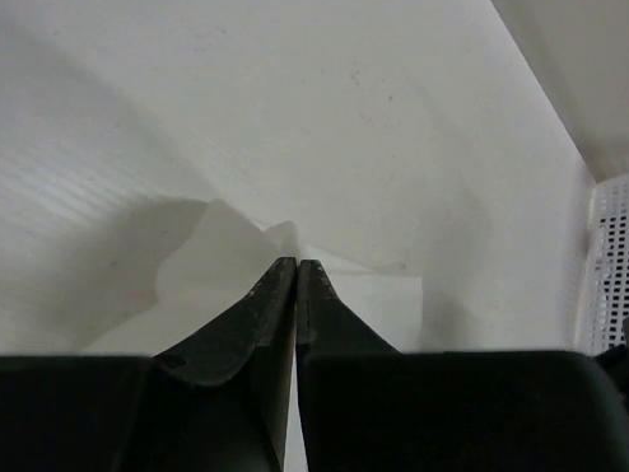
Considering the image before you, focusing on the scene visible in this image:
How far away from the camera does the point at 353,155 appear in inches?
13.35

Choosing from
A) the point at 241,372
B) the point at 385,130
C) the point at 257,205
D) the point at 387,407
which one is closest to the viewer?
the point at 387,407

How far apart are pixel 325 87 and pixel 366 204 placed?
0.085 meters

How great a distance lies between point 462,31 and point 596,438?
48.4cm

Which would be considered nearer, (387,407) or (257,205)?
(387,407)

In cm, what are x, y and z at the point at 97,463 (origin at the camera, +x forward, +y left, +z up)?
(3.0, 1.3, -1.4)

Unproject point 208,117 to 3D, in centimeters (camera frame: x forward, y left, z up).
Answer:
(25.7, 5.6, 6.2)

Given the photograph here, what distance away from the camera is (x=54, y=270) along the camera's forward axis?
0.669ft

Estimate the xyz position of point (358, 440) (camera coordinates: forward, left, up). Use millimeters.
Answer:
(30, -3, -12)

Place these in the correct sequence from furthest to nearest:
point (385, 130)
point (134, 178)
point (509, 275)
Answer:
point (509, 275) → point (385, 130) → point (134, 178)

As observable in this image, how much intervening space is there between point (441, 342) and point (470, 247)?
9.5cm

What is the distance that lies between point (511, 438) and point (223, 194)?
243 mm

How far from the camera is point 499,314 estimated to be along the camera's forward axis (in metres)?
0.501

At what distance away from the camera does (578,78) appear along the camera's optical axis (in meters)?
0.606

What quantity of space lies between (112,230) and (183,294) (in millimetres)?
48

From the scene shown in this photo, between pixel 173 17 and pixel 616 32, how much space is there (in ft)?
1.652

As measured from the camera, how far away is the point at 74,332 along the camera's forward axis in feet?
0.690

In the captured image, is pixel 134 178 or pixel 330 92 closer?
pixel 134 178

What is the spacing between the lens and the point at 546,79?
60.0cm

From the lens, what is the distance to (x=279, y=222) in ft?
0.957

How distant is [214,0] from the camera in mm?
259

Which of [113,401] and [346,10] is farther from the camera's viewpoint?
[346,10]

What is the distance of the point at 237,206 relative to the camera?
270mm
